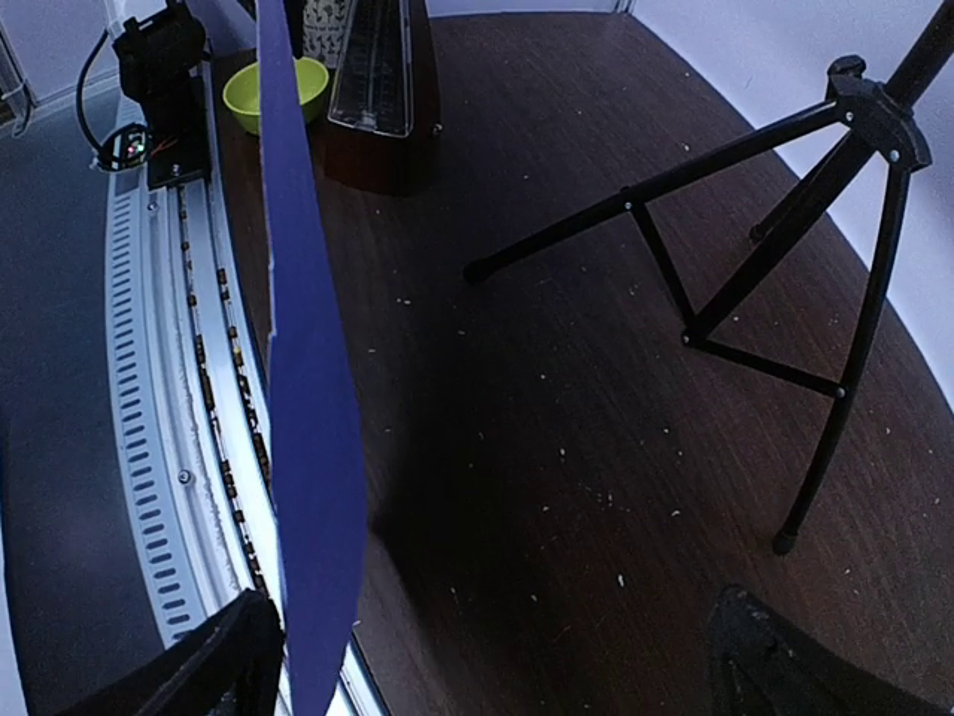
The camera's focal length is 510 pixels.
Input: What vertical offset, in the gripper frame, lies between the metronome @ (380,67) and the gripper's approach axis? A rough figure will do. Write numbers in words.
Output: Up sixteen centimetres.
Input: How far to the side of the end effector does the metronome @ (380,67) lie? A rough figure will do. Write numbers in words.
Output: Left nine centimetres.
Input: Tell me the along-axis distance from the gripper's tips to the metronome @ (380,67). A rough figure will do. Write numbers in words.
Output: Thirty-six centimetres.
